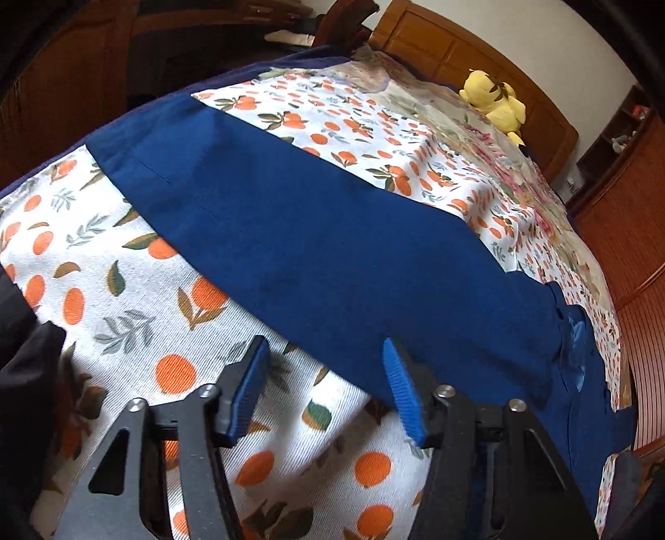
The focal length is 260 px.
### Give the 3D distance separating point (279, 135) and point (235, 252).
0.14m.

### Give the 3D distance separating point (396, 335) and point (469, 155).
0.52m.

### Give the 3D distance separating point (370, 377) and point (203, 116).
0.25m.

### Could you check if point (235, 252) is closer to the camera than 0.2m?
Yes.

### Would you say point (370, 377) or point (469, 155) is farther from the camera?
Point (469, 155).

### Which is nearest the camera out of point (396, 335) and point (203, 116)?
Point (396, 335).

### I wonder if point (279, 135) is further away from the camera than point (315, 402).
Yes.

